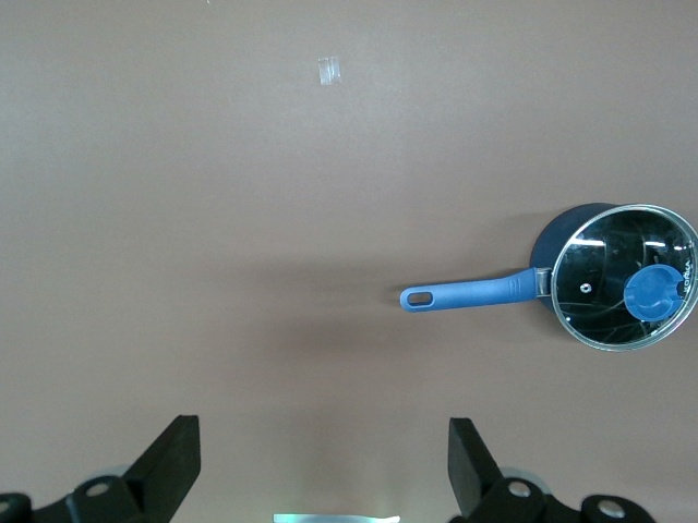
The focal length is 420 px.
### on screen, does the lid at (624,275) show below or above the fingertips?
Above

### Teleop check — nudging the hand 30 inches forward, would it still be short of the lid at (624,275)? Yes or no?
No

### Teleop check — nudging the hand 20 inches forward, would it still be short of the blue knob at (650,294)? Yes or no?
No

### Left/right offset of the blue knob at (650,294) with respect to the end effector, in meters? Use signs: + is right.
+0.321

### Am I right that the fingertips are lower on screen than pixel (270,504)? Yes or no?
No

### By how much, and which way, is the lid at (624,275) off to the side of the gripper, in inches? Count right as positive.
+12.2

